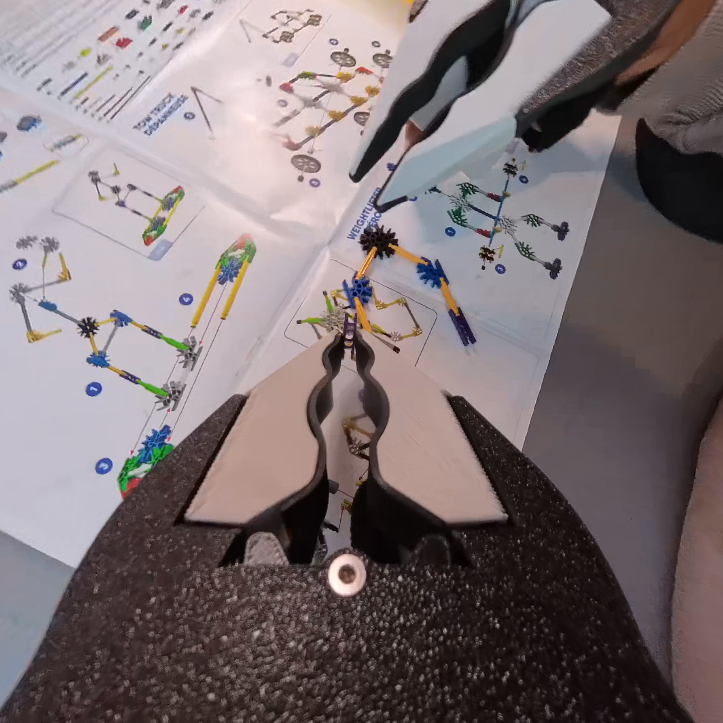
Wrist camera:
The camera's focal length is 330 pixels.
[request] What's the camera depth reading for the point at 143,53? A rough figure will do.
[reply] About 22 cm.
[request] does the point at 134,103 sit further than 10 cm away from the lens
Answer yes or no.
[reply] Yes
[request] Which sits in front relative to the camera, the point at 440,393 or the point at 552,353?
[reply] That would be the point at 440,393.
